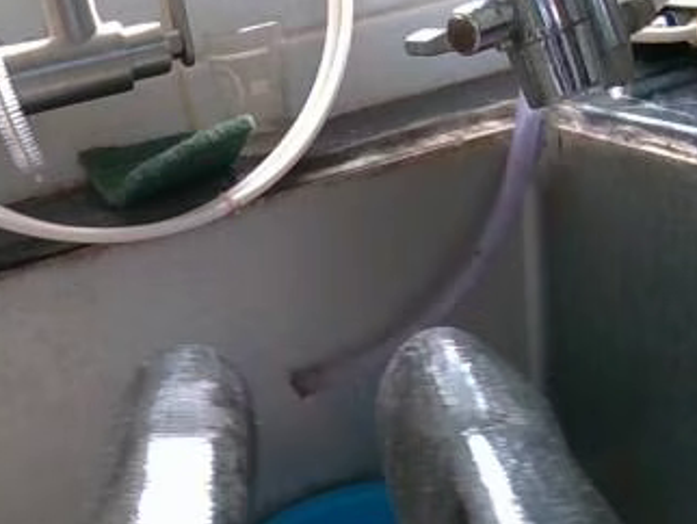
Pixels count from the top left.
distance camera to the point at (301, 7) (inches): 16.6
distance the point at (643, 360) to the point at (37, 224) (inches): 10.6
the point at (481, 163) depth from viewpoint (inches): 17.0
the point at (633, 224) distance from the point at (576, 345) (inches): 3.3
